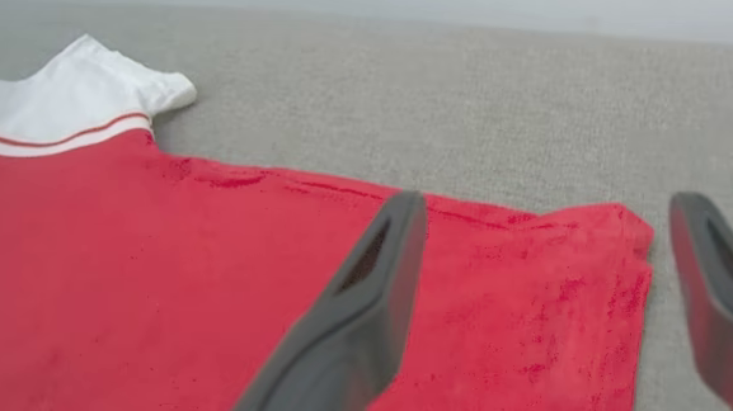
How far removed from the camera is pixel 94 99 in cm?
44.8

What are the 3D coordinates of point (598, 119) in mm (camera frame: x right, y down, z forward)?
(132, -50, 340)

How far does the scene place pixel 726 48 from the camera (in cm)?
38.7

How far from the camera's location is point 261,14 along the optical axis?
54.9cm

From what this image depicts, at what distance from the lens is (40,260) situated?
0.35 m

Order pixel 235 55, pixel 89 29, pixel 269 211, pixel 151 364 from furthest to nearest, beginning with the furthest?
pixel 89 29 → pixel 235 55 → pixel 269 211 → pixel 151 364

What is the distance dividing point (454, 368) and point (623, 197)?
122 millimetres

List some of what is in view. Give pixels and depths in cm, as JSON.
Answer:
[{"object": "garment", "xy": [112, 293], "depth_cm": 32.1}]

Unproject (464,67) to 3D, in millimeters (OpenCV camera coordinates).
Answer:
(64, -93, 413)

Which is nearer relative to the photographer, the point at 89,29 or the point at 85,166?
the point at 85,166

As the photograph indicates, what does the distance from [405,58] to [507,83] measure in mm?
80

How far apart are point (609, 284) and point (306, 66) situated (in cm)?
27.6

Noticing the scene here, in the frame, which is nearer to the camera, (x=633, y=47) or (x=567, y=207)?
(x=567, y=207)

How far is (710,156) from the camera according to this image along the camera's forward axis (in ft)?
0.98

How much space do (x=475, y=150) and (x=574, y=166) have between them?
0.184ft

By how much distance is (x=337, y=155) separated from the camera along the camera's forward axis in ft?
1.19

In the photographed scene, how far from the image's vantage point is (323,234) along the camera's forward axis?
0.32 meters

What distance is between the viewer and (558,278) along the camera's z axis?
0.26 metres
